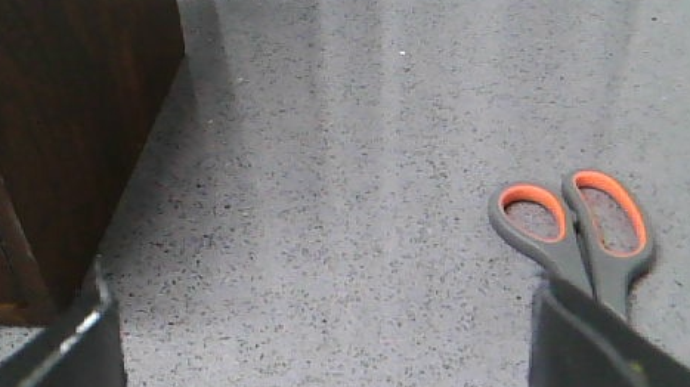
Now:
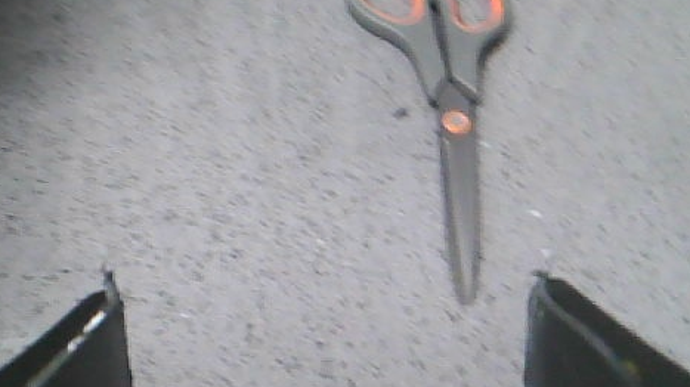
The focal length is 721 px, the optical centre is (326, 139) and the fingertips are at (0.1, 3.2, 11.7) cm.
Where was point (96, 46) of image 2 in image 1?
[258, 236]
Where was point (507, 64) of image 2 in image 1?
[656, 295]
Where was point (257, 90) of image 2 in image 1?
[404, 293]
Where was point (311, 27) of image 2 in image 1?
[456, 237]
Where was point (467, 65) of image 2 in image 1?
[614, 291]
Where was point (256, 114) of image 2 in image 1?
[402, 316]
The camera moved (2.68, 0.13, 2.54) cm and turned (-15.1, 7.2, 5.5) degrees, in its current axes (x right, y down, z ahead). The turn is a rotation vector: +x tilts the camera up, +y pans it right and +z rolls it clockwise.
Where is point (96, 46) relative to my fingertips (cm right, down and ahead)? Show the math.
Match in image 1: (258, 236)
Lens distortion: small
Corrected for the turn = (258, 236) rotated by (15.1, -7.2, -5.5) degrees = (165, 56)
Disparity in x = 165 - 96 = 69 px
Pixels from centre = 165 - 326 = -161 px
Depth = (focal length * move right - pixels from centre * move ahead) / disparity = (721 * 2.68 - (-161) * 2.54) / 69 = (1932.28 - (-408.94)) / 69 = 2341.22 / 69 = 33.9 cm
Right of the camera = (x - centre x) * depth / focal length = (96 - 326) * 33.9 / 721 = -10.8 cm
Down from the camera = (y - centre y) * depth / focal length = (46 - 139) * 33.9 / 721 = -4.4 cm
From the fingertips = (right, down, depth) - fingertips = (-10.8, -4.4, 33.9) - (0.1, 3.2, 11.7) = (-10.9, -7.6, 22.2) cm
Between the fingers? no
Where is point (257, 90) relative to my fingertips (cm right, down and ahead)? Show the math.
Match in image 1: (404, 293)
Lens distortion: small
Corrected for the turn = (404, 293) rotated by (15.1, -7.2, -5.5) degrees = (317, 97)
Disparity in x = 317 - 257 = 60 px
Pixels from centre = 317 - 326 = -9 px
Depth = (focal length * move right - pixels from centre * move ahead) / disparity = (721 * 2.68 - (-9) * 2.54) / 60 = (1932.28 - (-22.86)) / 60 = 1955.14 / 60 = 32.6 cm
Right of the camera = (x - centre x) * depth / focal length = (257 - 326) * 32.6 / 721 = -3.1 cm
Down from the camera = (y - centre y) * depth / focal length = (90 - 139) * 32.6 / 721 = -2.2 cm
From the fingertips = (right, down, depth) - fingertips = (-3.1, -2.2, 32.6) - (0.1, 3.2, 11.7) = (-3.2, -5.4, 20.9) cm
Between the fingers? no
